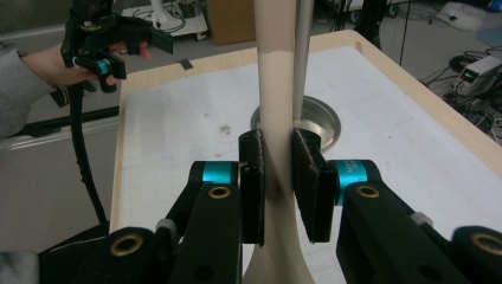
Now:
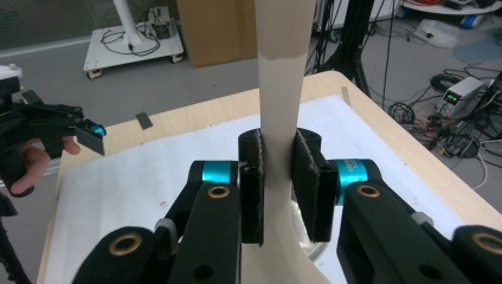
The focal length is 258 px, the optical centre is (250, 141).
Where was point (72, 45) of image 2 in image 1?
hidden
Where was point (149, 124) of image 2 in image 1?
[190, 66]
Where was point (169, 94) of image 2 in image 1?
hidden
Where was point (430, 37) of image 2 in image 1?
[453, 19]
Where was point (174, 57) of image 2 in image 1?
[199, 35]
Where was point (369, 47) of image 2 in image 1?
[389, 30]
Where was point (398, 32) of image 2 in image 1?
[420, 15]
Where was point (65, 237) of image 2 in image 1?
[134, 132]
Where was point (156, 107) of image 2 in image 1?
hidden
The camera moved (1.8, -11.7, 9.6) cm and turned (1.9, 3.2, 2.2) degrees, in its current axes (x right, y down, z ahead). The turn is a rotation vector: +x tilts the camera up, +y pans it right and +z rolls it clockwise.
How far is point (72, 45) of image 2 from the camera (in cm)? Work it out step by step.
Same point in image 1: hidden, so can't triangulate
Depth by eye ≈ 210.9 cm
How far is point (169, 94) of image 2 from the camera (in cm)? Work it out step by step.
Same point in image 1: hidden, so can't triangulate
Depth by eye ≈ 159.7 cm
